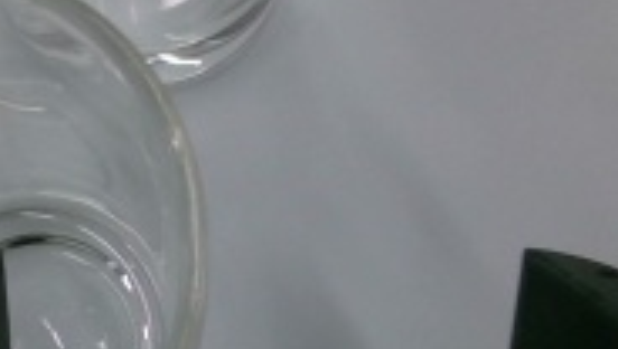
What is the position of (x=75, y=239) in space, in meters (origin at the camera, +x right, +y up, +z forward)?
(-0.050, -0.014, 0.152)

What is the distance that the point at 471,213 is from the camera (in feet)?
0.54

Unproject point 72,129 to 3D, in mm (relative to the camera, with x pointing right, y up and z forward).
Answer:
(-54, 10, 161)

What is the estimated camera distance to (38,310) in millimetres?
146

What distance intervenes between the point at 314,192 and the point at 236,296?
0.094 feet

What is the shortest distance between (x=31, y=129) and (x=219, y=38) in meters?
0.05

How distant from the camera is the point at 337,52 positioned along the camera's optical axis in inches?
6.84

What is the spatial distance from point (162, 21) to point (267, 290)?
2.54 inches

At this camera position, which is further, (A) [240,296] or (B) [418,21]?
(B) [418,21]

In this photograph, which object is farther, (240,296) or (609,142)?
(609,142)

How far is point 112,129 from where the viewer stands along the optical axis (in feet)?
0.53

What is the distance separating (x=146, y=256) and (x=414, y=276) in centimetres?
5.7

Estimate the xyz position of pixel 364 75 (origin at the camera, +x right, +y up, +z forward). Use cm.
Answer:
(1.2, 2.2, 17.2)

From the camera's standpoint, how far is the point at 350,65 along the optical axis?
0.17 m

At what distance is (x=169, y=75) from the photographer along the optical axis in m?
0.17

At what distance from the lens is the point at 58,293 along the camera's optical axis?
0.484 feet

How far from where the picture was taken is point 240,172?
0.529 feet

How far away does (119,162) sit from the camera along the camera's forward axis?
0.522 feet

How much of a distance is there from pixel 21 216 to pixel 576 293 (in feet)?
0.37
